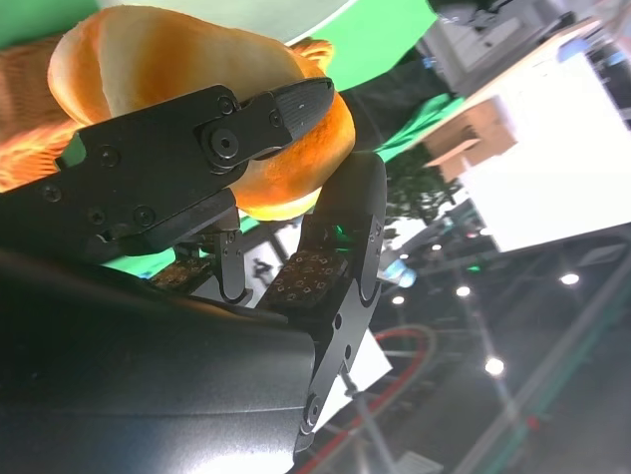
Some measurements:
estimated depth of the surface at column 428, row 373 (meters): 4.4
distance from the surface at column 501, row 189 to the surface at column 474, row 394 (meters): 2.1
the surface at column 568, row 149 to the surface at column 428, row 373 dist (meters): 3.1
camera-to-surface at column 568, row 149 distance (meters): 2.1
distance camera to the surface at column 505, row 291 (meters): 4.9
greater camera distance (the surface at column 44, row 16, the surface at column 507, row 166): surface at column 507, row 166
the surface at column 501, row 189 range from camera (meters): 2.5
